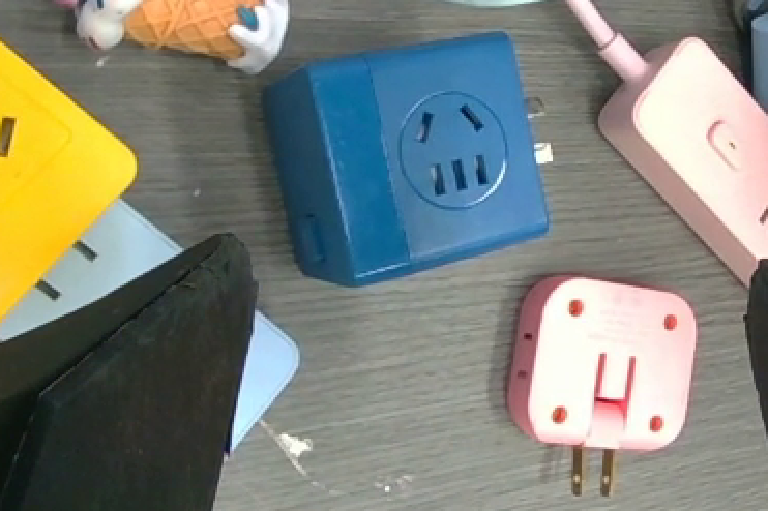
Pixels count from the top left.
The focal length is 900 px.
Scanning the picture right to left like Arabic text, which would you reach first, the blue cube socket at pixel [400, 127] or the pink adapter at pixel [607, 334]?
the pink adapter
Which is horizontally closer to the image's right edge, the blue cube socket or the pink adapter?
the pink adapter
